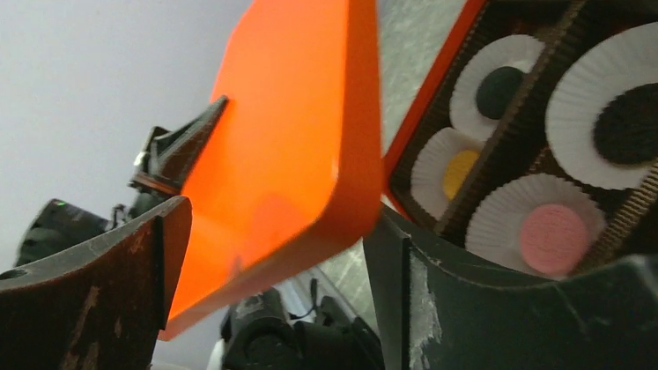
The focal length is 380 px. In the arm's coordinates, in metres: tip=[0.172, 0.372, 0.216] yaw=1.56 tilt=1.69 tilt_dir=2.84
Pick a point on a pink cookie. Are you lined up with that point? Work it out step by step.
Pink cookie: pixel (555, 242)
Spot straight below the gripper: (276, 204)
Offset right in the picture ≈ -0.003 m
Offset up in the picture ≈ 0.057 m, after correcting for the viewing angle (in raw pixels, the point is below the landing spot)
Picture right, in the arm's axes = (cos(yaw), sin(yaw)) = (cos(1.56), sin(1.56)) = (0.011, 1.000)
Picture up, in the arm's axes = (-sin(yaw), cos(yaw)) = (-1.000, 0.011)
Move = offset right × picture right + offset up × picture up = -0.003 × (0.011, 1.000) + 0.057 × (-1.000, 0.011) = (-0.057, -0.002) m
Goal = tip + move = (0.172, 0.372) + (-0.057, -0.002) = (0.115, 0.370) m
Length of the move = √((-0.057)² + (-0.002)²) = 0.057 m
Lined up (within 0.02 m)? 0.057 ≥ 0.02, so no
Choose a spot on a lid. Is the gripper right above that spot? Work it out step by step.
Lid: pixel (283, 187)
Spot straight below the gripper: (276, 204)
Offset right in the picture ≈ 0.015 m
Offset up in the picture ≈ -0.010 m, after correcting for the viewing angle (in raw pixels, the point is above the landing spot)
Picture right, in the arm's axes = (cos(yaw), sin(yaw)) = (cos(1.56), sin(1.56)) = (0.011, 1.000)
Picture up, in the arm's axes = (-sin(yaw), cos(yaw)) = (-1.000, 0.011)
Move = offset right × picture right + offset up × picture up = 0.015 × (0.011, 1.000) + (-0.010) × (-1.000, 0.011) = (0.010, 0.015) m
Goal = tip + move = (0.172, 0.372) + (0.010, 0.015) = (0.182, 0.387) m
Length of the move = √(0.010² + 0.015²) = 0.018 m
Lined up (within 0.02 m)? 0.018 < 0.02, so yes
